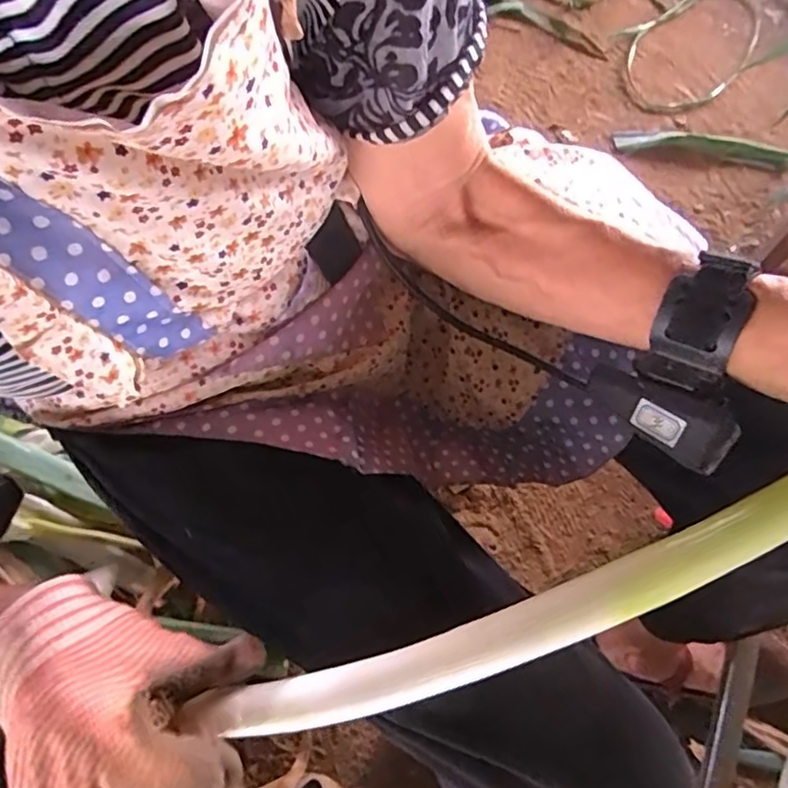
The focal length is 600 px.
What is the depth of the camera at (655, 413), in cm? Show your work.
Endpoints: (599, 364), (726, 455)
Real span ~ 7.9 cm
Apparent span = sqrt((726 - 599)**2 + (455 - 364)**2) = 156 px
Depth = focal length * real span / apparent span = 600 * 7.9 / 156 = 30.4 cm
